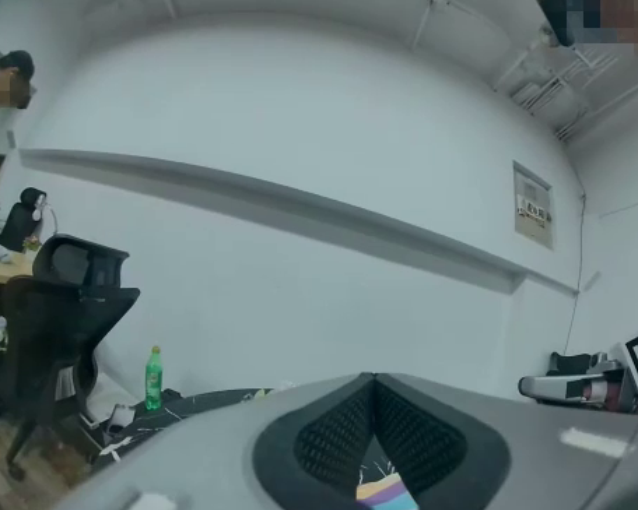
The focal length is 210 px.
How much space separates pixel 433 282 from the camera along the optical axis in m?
0.996

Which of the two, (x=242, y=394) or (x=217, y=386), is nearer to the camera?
(x=242, y=394)

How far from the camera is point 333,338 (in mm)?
941

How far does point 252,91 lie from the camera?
1.054 m

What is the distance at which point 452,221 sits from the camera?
89.8 cm

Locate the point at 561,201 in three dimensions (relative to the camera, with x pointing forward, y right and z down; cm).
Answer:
(94.9, 182.3, -47.3)

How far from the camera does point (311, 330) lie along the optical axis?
95.0 cm

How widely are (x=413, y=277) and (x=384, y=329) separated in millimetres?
309

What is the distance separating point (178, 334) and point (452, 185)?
1.567 metres

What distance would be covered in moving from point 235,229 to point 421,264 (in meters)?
0.963

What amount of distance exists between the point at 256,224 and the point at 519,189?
1.631 meters

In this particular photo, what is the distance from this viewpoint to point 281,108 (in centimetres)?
102.3

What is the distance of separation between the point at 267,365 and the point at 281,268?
45.3cm

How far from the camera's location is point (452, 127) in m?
1.013

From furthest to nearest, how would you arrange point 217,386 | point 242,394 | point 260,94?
point 260,94 → point 217,386 → point 242,394

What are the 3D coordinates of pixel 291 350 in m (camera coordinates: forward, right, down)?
(0.930, -0.137, 0.433)

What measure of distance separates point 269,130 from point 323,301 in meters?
0.875

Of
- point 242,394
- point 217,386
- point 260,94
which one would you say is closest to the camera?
point 242,394

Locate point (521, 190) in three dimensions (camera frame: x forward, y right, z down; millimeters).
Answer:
(976, 1301, -468)

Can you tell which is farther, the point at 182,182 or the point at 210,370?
the point at 182,182

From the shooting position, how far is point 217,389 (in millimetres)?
888

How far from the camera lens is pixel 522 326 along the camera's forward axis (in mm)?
866

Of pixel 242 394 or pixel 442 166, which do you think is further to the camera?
pixel 442 166
